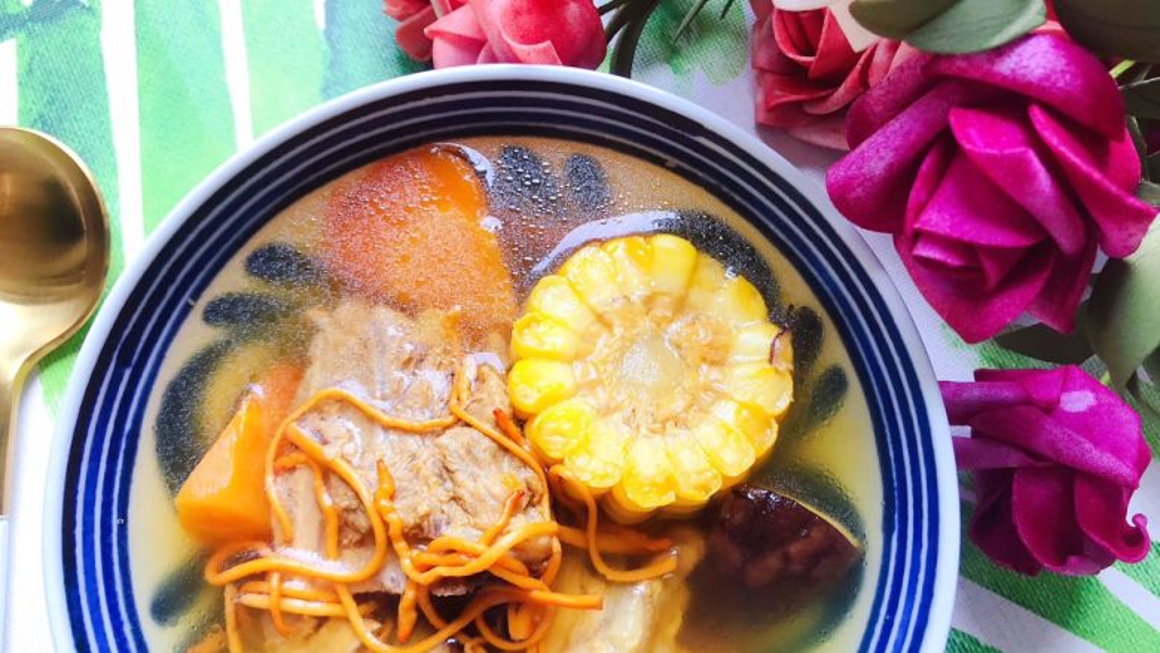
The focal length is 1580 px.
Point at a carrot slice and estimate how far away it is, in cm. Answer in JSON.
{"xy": [421, 238], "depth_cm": 30.0}
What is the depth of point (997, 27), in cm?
24.7
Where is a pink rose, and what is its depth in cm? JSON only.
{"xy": [997, 179], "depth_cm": 25.0}
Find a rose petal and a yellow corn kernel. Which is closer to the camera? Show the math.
Rose petal: pixel (1046, 78), depth ≈ 24.6 cm
Yellow corn kernel: pixel (692, 470), depth ≈ 28.6 cm
Compare the depths: 24.6 < 28.6
Answer: rose petal
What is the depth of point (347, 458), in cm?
28.8
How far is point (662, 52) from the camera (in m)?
0.321
